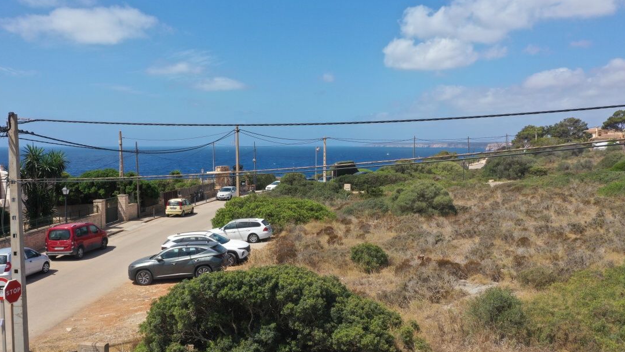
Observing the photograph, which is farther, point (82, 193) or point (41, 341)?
point (82, 193)

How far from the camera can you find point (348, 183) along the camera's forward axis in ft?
172

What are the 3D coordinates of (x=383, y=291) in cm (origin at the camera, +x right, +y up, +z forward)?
(203, -330, 1366)

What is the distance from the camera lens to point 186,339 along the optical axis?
10.1 m

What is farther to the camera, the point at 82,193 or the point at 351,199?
the point at 351,199

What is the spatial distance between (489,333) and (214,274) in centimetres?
595

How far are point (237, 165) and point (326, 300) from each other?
24.5 m

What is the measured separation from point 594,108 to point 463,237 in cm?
1292

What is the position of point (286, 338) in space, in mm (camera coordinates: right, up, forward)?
(-523, -3245, 9546)

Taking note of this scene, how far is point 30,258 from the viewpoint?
19.3m

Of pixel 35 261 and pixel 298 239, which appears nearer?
pixel 35 261

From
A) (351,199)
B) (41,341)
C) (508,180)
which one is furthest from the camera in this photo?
(508,180)

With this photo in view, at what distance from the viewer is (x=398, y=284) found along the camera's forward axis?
14685 mm

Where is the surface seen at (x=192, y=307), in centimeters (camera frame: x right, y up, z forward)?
(-242, -264, 953)

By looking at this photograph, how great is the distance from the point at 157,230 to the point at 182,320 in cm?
2310

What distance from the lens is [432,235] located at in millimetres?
22156

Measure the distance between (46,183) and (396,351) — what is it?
2618cm

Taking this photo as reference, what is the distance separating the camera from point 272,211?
1143 inches

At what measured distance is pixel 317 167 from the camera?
14779mm

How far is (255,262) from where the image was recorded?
62.8ft

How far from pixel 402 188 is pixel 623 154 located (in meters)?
32.3

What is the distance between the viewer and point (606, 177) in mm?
37914

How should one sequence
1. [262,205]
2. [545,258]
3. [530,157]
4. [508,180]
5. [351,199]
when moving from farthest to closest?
1. [530,157]
2. [508,180]
3. [351,199]
4. [262,205]
5. [545,258]
